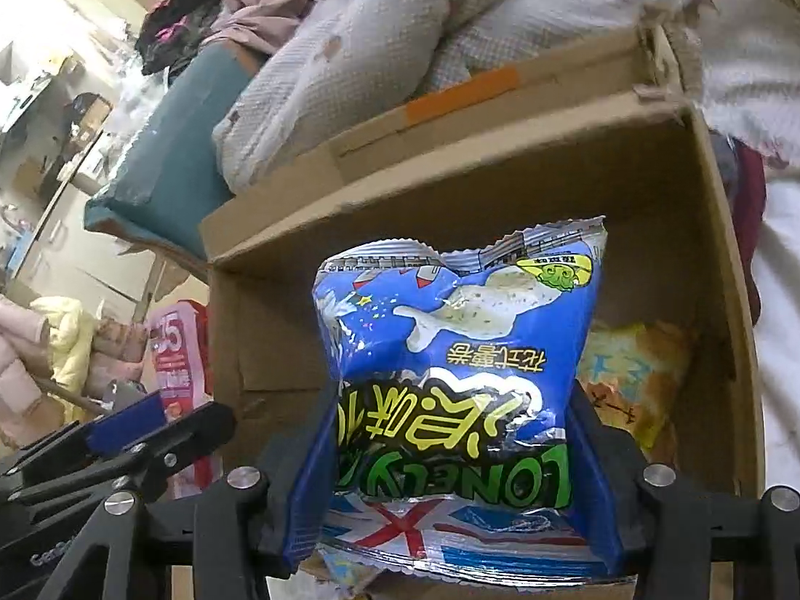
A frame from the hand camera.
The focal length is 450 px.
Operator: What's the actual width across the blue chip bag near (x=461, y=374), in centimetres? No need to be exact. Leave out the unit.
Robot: 6
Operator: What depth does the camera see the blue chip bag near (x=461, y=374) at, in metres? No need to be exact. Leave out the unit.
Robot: 0.10
